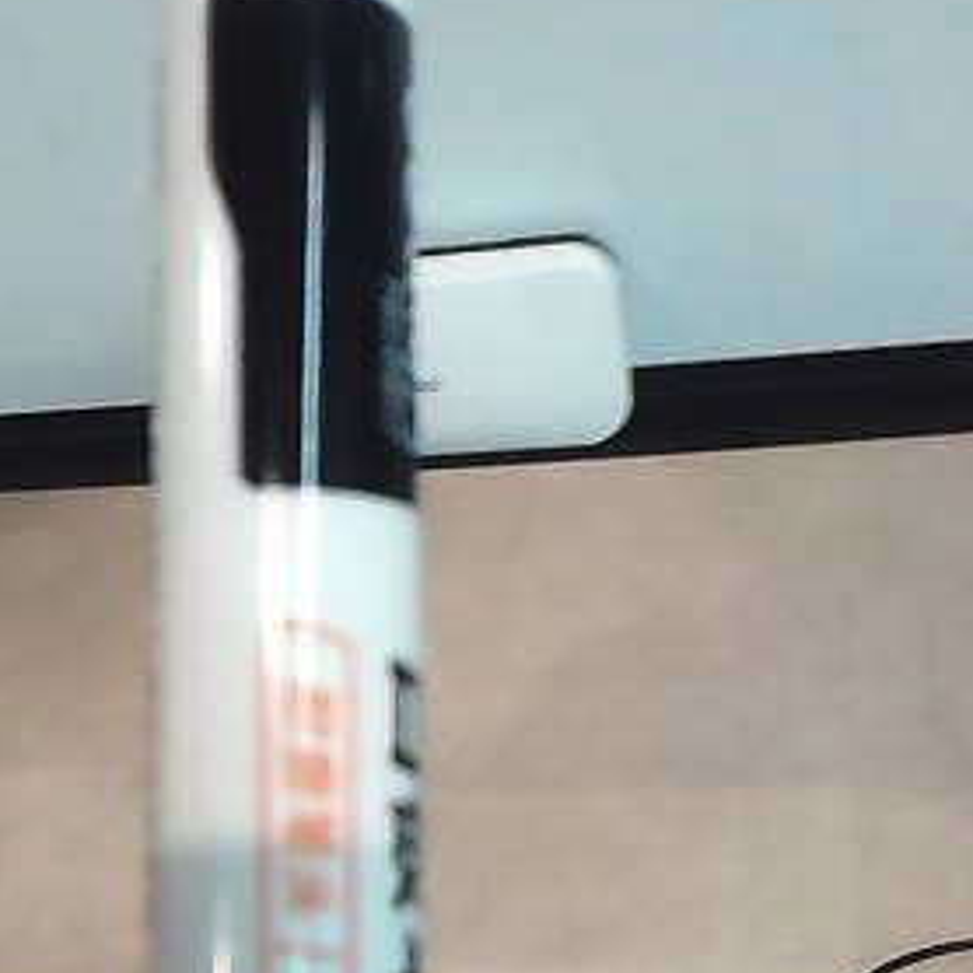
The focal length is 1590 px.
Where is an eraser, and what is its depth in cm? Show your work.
Pixel: (519, 351)
Opposite edges: (518, 239), (526, 449)
Size in the image = √((526 - 518)² + (449 - 239)²) = 210 px
Physical size ≈ 6.0 cm
Distance = focal length × physical size / size in the image = 1590 × 6.0 / 210 = 45.4 cm
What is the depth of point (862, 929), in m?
1.145
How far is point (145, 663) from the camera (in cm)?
155.6
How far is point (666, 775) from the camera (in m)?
1.298
